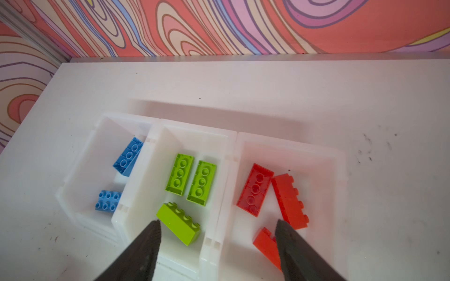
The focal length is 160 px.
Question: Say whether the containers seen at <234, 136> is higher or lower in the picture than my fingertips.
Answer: higher

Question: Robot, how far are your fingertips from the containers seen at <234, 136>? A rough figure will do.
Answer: 126 mm

